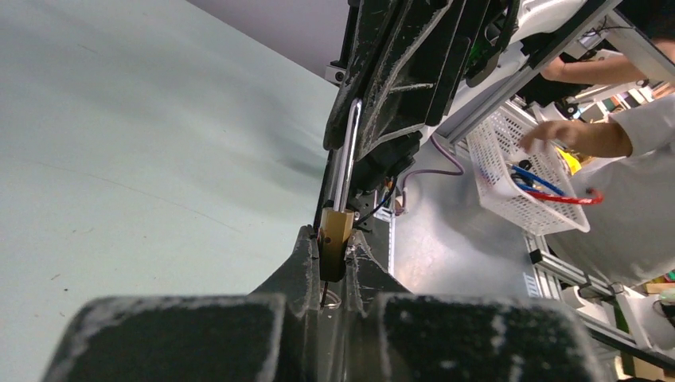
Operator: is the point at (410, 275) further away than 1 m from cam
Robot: nope
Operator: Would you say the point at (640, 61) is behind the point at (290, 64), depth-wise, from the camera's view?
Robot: yep
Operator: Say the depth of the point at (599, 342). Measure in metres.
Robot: 0.716
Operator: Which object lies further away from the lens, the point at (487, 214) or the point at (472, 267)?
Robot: point at (487, 214)
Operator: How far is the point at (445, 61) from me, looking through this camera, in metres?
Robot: 0.177
